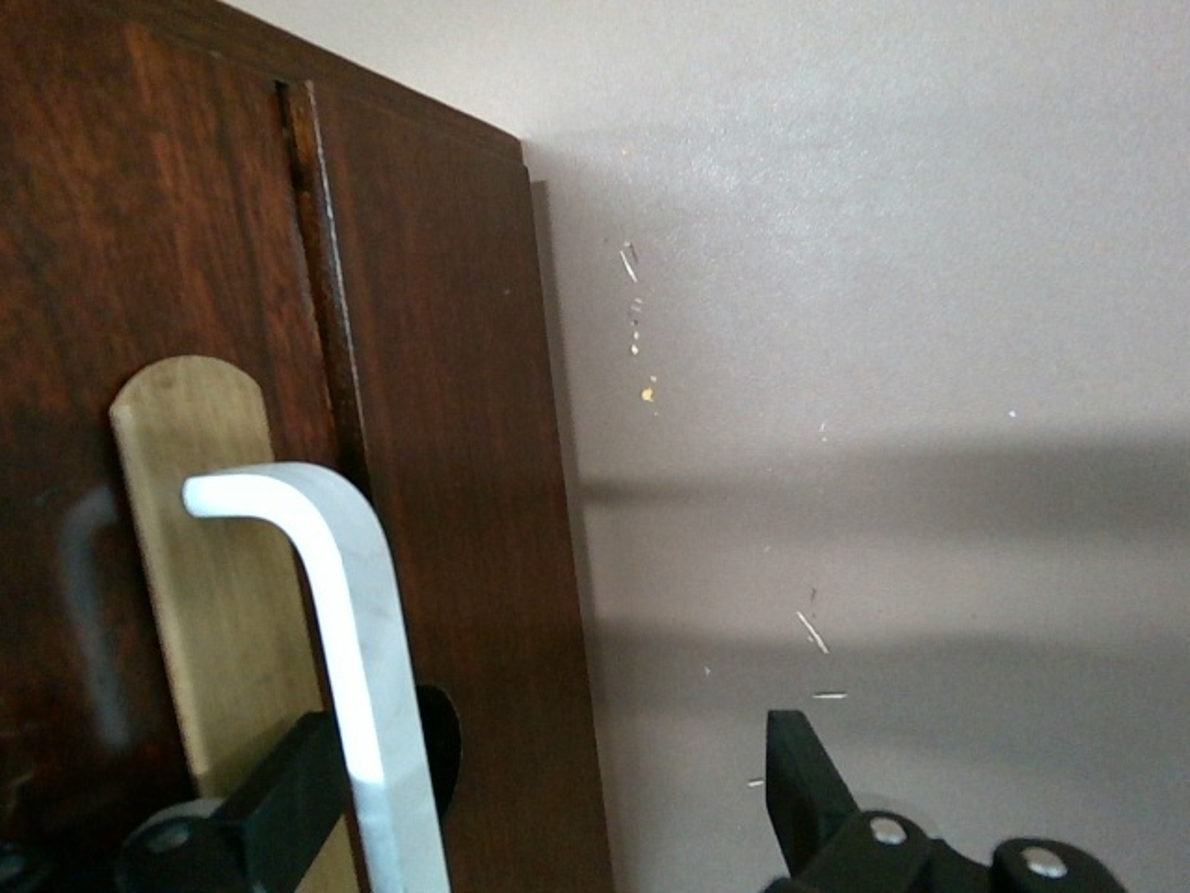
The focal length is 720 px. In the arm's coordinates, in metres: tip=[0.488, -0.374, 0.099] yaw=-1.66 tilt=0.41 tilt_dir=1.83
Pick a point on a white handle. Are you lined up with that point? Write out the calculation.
White handle: pixel (328, 519)
Where the gripper would land: (685, 562)
Error right in the picture ≈ -0.019 m
Error up in the picture ≈ 0.062 m
Picture right, in the arm's axes = (cos(yaw), sin(yaw)) = (cos(-1.66), sin(-1.66)) = (-0.089, -0.996)
Picture up, in the arm's axes = (-sin(yaw), cos(yaw)) = (0.996, -0.089)
Move = error right × picture right + error up × picture up = -0.019 × (-0.089, -0.996) + 0.062 × (0.996, -0.089) = (0.063, 0.013) m
Goal = tip + move = (0.488, -0.374) + (0.063, 0.013) = (0.551, -0.361) m
Distance to move = √(0.063² + 0.013²) = 0.064 m
Lined up (within 0.02 m)? 0.064 ≥ 0.02, so no
